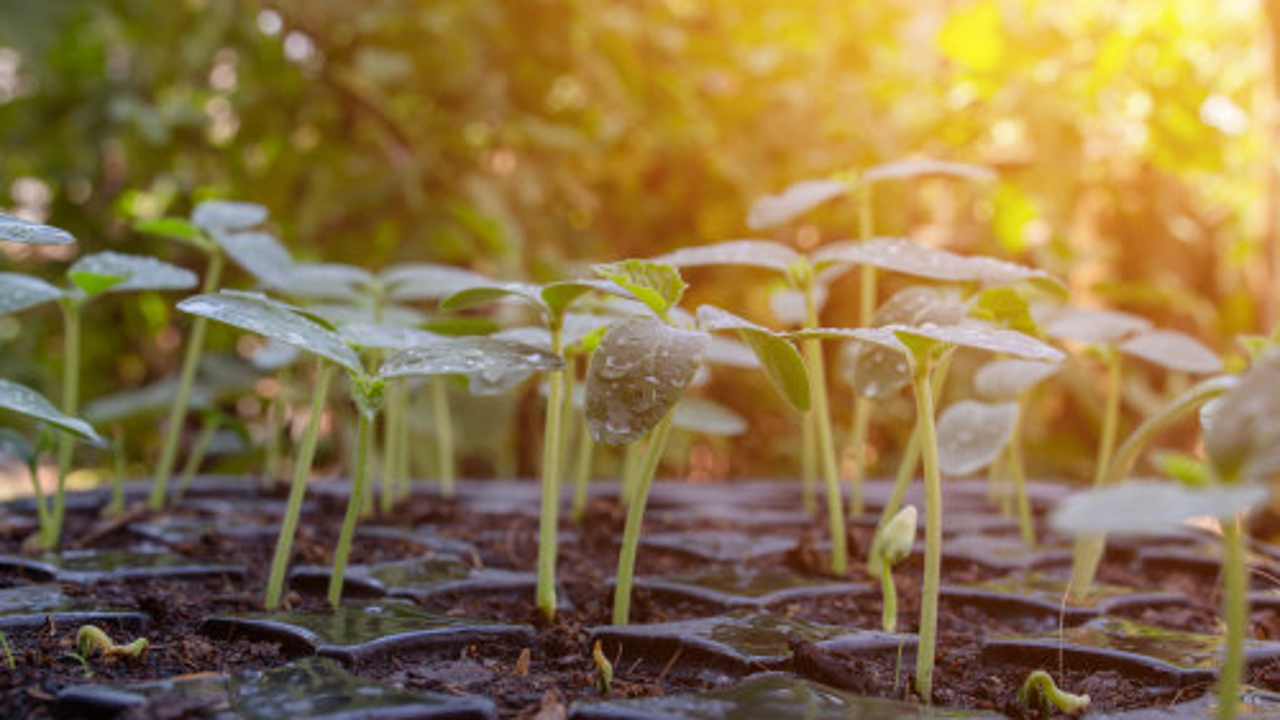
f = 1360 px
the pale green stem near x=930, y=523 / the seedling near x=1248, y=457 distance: 7.4 centimetres.
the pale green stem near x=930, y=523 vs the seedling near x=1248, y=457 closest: The seedling.
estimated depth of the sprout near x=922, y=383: 22.9 centimetres.
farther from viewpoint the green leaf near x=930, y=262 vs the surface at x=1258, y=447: The green leaf near x=930, y=262.
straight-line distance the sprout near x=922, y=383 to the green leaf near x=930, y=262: 2.4 centimetres.
